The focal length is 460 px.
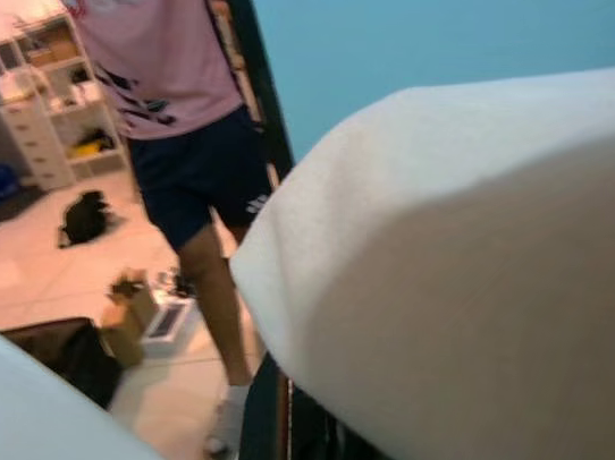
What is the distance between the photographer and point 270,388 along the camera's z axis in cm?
7.4

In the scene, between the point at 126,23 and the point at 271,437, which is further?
the point at 126,23

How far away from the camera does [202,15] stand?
94.1cm

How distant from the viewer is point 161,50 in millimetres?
939

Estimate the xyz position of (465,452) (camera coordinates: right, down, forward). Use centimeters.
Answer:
(2.1, 2.9, 6.0)

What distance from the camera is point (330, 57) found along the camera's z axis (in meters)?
0.50

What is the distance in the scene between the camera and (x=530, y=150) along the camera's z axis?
2.50 inches

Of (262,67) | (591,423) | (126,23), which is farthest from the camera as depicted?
(126,23)

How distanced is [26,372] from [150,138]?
0.61 m

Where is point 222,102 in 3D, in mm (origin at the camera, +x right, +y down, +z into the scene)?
(-185, -279, 1014)

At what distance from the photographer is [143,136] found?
1.03 m

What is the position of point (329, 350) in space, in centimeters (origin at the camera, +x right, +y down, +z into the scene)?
(0.3, 1.8, 6.8)

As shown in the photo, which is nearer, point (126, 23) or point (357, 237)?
point (357, 237)

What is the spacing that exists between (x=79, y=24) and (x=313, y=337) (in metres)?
1.06

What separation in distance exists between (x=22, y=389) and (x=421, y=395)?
2.045 ft

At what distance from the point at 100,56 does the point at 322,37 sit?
2.186 ft

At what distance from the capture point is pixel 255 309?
0.08 metres

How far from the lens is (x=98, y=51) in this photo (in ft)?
3.12

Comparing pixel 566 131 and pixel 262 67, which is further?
pixel 262 67

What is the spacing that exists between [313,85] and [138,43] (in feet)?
1.90

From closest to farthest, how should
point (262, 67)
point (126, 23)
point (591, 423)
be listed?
point (591, 423), point (262, 67), point (126, 23)

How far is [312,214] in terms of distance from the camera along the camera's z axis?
7.6cm
